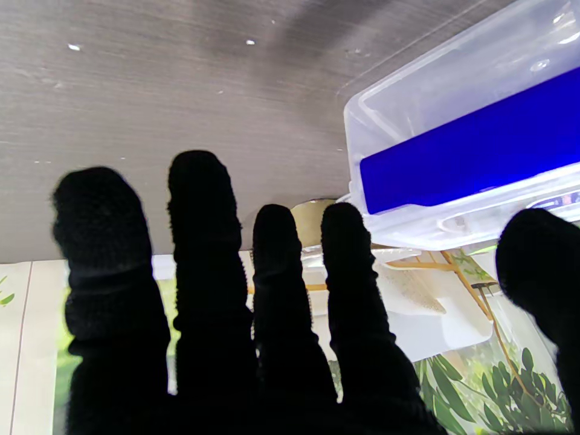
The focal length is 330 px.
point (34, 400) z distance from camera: 0.378 m.
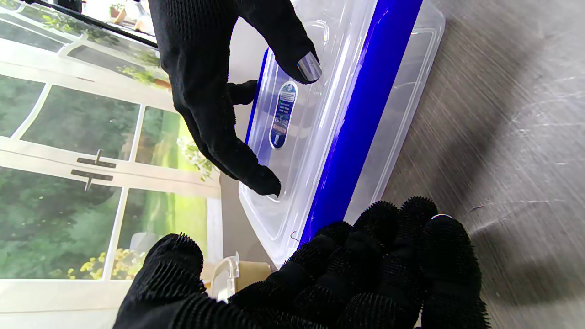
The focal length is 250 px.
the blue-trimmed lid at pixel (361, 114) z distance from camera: 0.130 m.
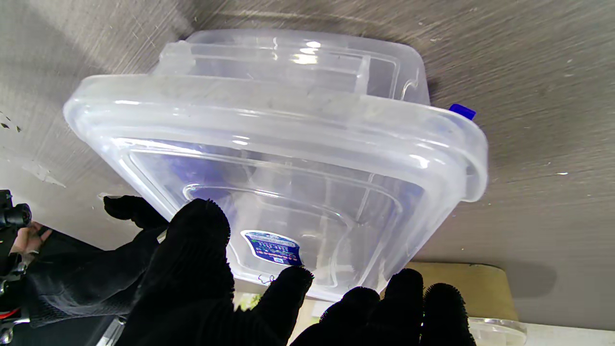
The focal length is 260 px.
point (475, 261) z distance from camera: 0.266 m.
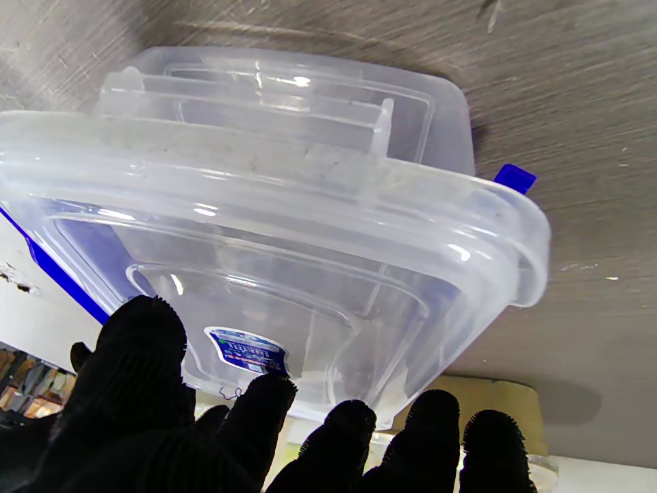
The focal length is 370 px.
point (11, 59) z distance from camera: 0.145 m.
